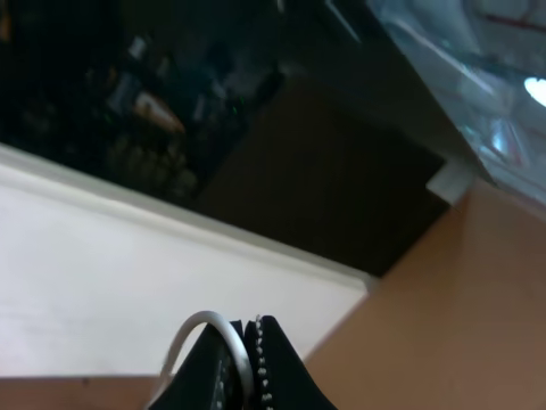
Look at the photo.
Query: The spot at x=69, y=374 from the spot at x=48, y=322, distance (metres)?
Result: 0.158 metres
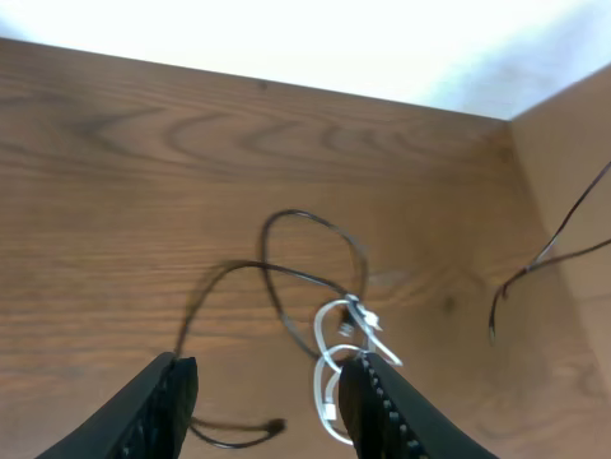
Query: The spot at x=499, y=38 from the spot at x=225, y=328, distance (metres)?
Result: 0.587 metres
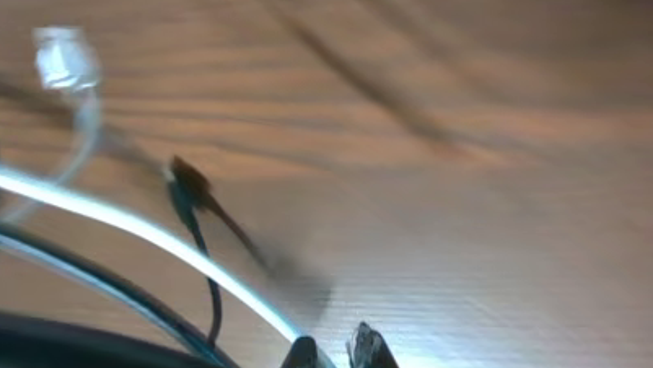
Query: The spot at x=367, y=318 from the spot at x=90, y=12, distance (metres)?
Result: 0.244 metres
